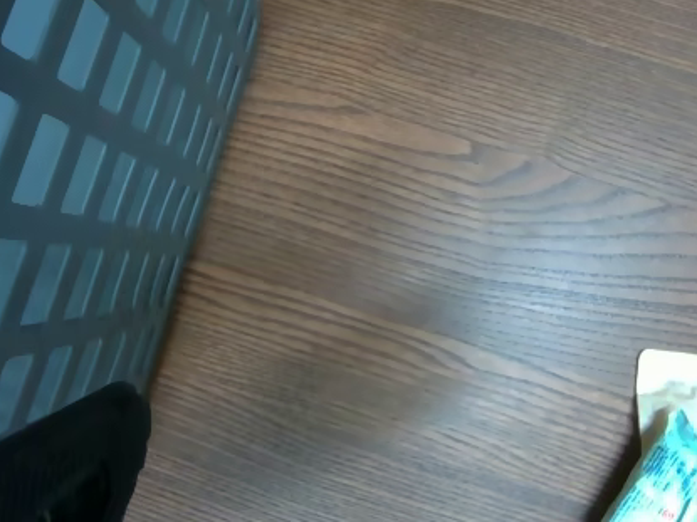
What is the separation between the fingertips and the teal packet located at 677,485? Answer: 26.9 cm
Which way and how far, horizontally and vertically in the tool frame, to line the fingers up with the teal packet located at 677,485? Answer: 13.8 cm to the right, 18.8 cm down
